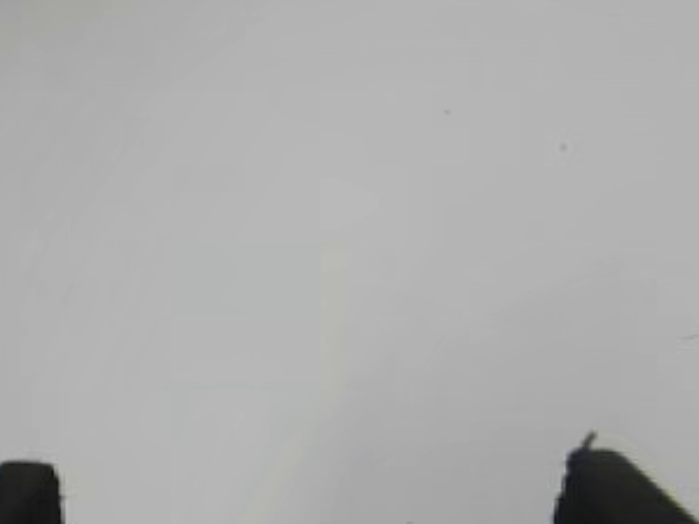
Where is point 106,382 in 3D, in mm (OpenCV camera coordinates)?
(-75, 37, 351)

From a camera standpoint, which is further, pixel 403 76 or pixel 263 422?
pixel 403 76

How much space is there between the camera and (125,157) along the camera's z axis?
39.7cm

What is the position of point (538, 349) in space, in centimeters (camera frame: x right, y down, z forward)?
(6.1, 2.8, 37.0)

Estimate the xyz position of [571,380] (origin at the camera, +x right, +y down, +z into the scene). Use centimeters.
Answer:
(7.1, 3.8, 36.5)

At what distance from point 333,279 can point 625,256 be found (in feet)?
0.330

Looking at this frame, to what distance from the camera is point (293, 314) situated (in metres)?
0.369

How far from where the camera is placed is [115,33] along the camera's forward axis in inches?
16.78

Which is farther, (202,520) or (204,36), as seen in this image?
(204,36)

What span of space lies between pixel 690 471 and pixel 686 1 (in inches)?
7.89

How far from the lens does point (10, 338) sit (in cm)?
35.6

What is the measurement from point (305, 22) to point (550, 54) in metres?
0.093

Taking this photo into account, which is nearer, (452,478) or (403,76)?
(452,478)

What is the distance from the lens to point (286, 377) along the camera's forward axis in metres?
0.357

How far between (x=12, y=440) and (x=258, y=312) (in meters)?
0.086

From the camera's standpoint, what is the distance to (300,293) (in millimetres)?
374

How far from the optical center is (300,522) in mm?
332

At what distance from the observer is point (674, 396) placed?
365 mm

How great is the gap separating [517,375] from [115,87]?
176 millimetres

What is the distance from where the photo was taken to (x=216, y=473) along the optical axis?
33.8 cm
